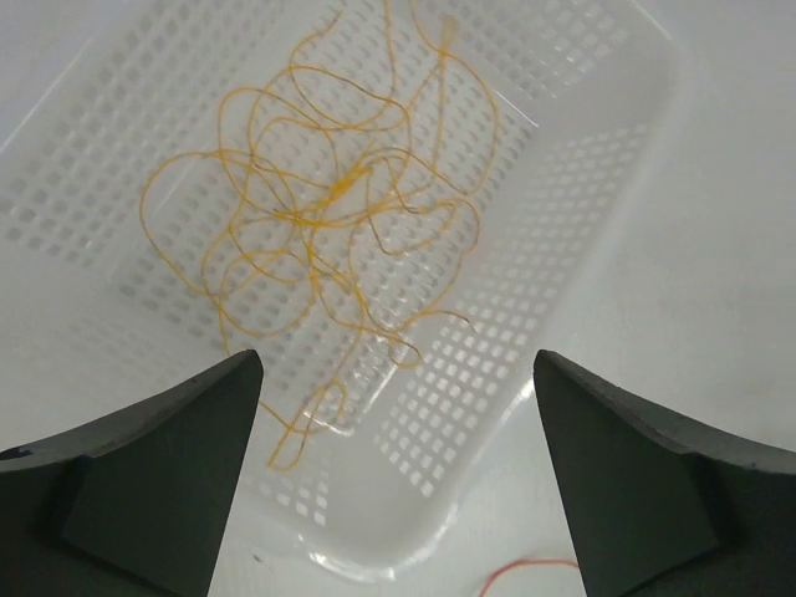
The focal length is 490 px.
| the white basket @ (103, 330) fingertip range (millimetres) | 198 |
